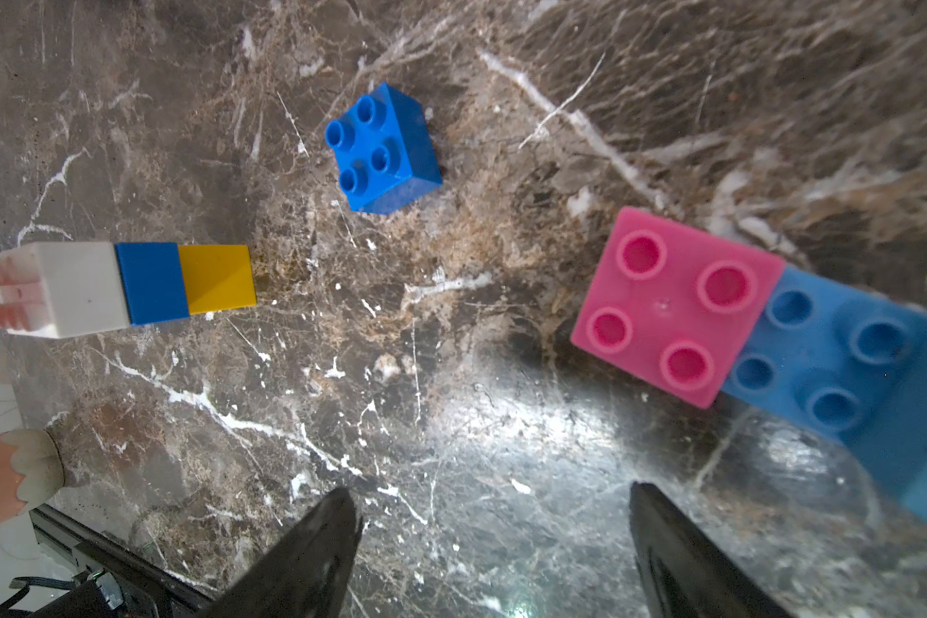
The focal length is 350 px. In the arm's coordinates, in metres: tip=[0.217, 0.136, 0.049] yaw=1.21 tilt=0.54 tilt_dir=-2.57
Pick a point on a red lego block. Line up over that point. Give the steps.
Red lego block: pixel (681, 288)
Going straight down, the gripper lands at: (543, 432)
Gap right in the image ≈ 0.040 m
Gap up in the image ≈ 0.058 m
Image right, in the arm's axes = (cos(yaw), sin(yaw)) = (cos(1.21), sin(1.21)) = (0.353, 0.936)
Image up, in the arm's axes = (-sin(yaw), cos(yaw)) = (-0.936, 0.353)
Move = gap right × image right + gap up × image up = 0.040 × (0.353, 0.936) + 0.058 × (-0.936, 0.353) = (-0.040, 0.058) m
New position = tip + move = (0.217, 0.136) + (-0.040, 0.058) = (0.177, 0.194) m
Length of the move = √((-0.040)² + 0.058²) = 0.070 m
Lined up to begin with (within 0.02 m)? 0.070 ≥ 0.02, so no
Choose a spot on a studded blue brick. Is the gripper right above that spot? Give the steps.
Studded blue brick: pixel (832, 344)
Going straight down, the gripper lands at: (543, 432)
Gap right in the image ≈ 0.073 m
Gap up in the image ≈ 0.046 m
Image right, in the arm's axes = (cos(yaw), sin(yaw)) = (cos(1.21), sin(1.21)) = (0.353, 0.936)
Image up, in the arm's axes = (-sin(yaw), cos(yaw)) = (-0.936, 0.353)
Move = gap right × image right + gap up × image up = 0.073 × (0.353, 0.936) + 0.046 × (-0.936, 0.353) = (-0.017, 0.085) m
New position = tip + move = (0.217, 0.136) + (-0.017, 0.085) = (0.200, 0.221) m
Length of the move = √((-0.017)² + 0.085²) = 0.087 m
Lined up (within 0.02 m)? 0.087 ≥ 0.02, so no
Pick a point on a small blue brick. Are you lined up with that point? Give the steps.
Small blue brick: pixel (379, 142)
Going straight down, the gripper lands at: (543, 432)
Gap right in the image ≈ -0.055 m
Gap up in the image ≈ 0.099 m
Image right, in the arm's axes = (cos(yaw), sin(yaw)) = (cos(1.21), sin(1.21)) = (0.353, 0.936)
Image up, in the arm's axes = (-sin(yaw), cos(yaw)) = (-0.936, 0.353)
Move = gap right × image right + gap up × image up = -0.055 × (0.353, 0.936) + 0.099 × (-0.936, 0.353) = (-0.112, -0.017) m
New position = tip + move = (0.217, 0.136) + (-0.112, -0.017) = (0.105, 0.119) m
Length of the move = √((-0.112)² + (-0.017)²) = 0.113 m
Lined up (within 0.02 m)? 0.113 ≥ 0.02, so no
